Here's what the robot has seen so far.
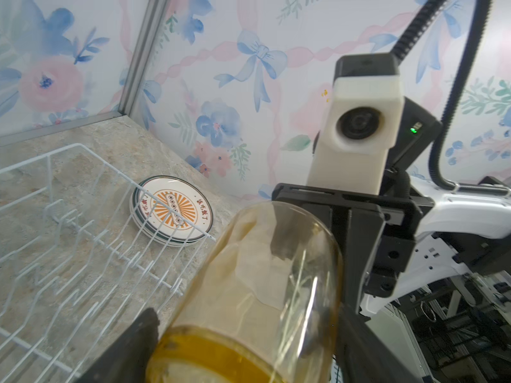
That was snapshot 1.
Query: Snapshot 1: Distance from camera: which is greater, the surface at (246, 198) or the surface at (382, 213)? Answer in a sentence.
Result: Of the surface at (246, 198) and the surface at (382, 213), the one farther from the camera is the surface at (246, 198).
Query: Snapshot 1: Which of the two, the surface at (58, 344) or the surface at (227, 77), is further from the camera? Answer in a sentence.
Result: Comparing the surface at (227, 77) and the surface at (58, 344), the more distant object is the surface at (227, 77).
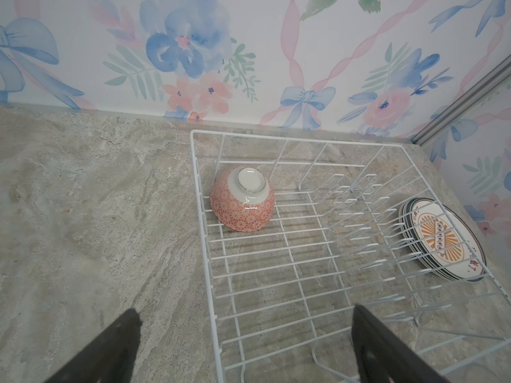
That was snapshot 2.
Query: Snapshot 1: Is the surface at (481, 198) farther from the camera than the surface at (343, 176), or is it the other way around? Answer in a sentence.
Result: Out of the surface at (481, 198) and the surface at (343, 176), the one further from the camera is the surface at (481, 198).
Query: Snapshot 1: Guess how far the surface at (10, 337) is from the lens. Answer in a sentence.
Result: Seen from the camera, the surface at (10, 337) lies at a depth of 22.5 cm.
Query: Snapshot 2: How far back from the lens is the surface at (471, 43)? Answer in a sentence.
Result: The range from the camera to the surface at (471, 43) is 54.7 cm.
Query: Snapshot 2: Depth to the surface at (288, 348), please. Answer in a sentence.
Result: The surface at (288, 348) sits 30.9 cm from the camera.
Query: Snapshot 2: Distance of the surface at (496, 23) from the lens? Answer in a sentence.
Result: The depth of the surface at (496, 23) is 52.2 cm.
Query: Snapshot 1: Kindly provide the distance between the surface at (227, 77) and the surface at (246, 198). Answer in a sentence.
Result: As the crow flies, the surface at (227, 77) to the surface at (246, 198) is 37.1 cm.
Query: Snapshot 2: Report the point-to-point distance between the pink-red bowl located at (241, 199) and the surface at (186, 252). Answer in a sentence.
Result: The pink-red bowl located at (241, 199) and the surface at (186, 252) are 11.7 cm apart.
